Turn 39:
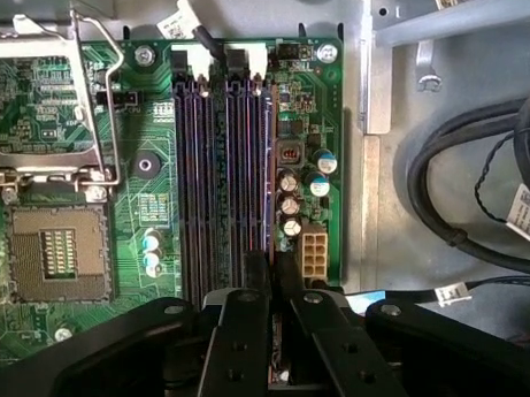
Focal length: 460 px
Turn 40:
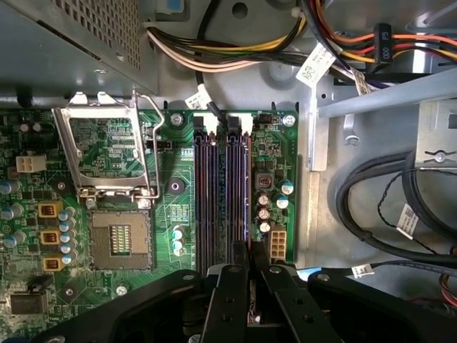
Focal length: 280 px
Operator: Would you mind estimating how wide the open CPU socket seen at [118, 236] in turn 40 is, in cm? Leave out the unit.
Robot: 3.9
